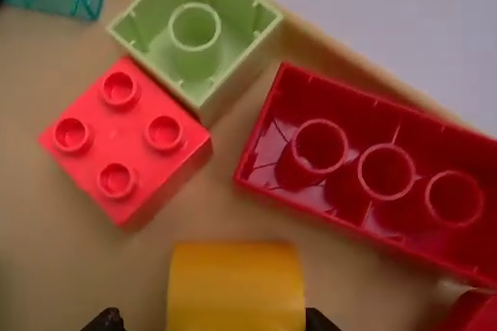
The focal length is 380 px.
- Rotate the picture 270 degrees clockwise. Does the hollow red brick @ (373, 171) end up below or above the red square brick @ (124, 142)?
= above
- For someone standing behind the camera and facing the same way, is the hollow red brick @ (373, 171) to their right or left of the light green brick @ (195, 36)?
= right
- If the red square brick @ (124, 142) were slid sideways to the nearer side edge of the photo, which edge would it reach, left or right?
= left
